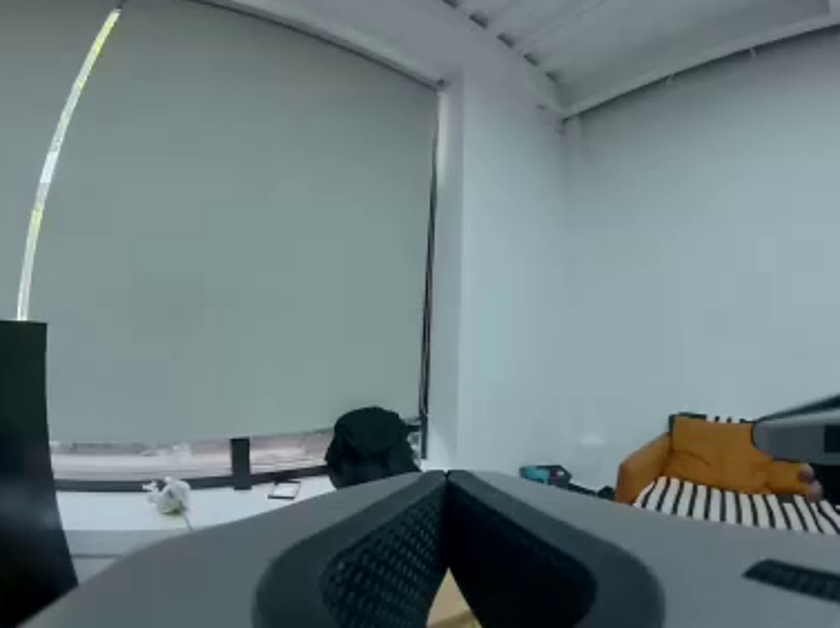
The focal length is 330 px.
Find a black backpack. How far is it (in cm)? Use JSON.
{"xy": [370, 448], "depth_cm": 131.7}
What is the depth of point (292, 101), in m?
1.315
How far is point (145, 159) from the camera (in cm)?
95.5
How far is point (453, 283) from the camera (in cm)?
163.4
